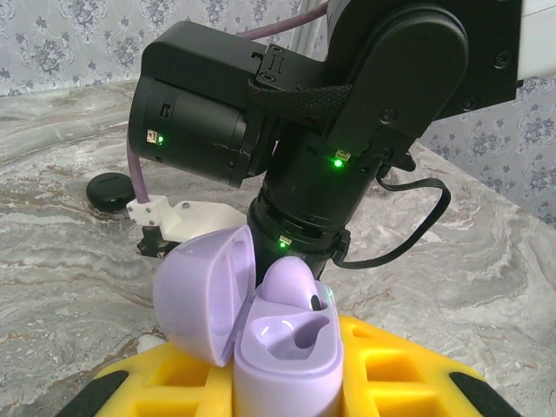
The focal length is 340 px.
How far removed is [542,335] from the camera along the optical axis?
0.378 m

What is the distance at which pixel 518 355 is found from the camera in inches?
13.81

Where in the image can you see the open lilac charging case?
[281, 352]

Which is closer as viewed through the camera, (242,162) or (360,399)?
(360,399)

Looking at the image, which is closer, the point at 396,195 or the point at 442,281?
the point at 442,281

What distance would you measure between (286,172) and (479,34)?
0.100 m

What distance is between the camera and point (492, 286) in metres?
0.416

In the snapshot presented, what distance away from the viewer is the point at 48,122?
0.439 m

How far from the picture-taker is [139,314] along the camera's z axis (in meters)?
0.288

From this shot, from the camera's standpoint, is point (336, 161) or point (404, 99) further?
point (336, 161)

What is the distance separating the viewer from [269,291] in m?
0.079

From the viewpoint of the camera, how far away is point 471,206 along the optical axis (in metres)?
0.536

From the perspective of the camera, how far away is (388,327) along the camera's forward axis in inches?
13.28

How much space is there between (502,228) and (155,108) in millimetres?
537

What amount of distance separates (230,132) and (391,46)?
8.0 cm

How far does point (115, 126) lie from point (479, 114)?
24.70 inches

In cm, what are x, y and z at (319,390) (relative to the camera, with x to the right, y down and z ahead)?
(0.6, 3.0, 5.5)

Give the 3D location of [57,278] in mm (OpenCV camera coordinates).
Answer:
(-195, 60, 294)
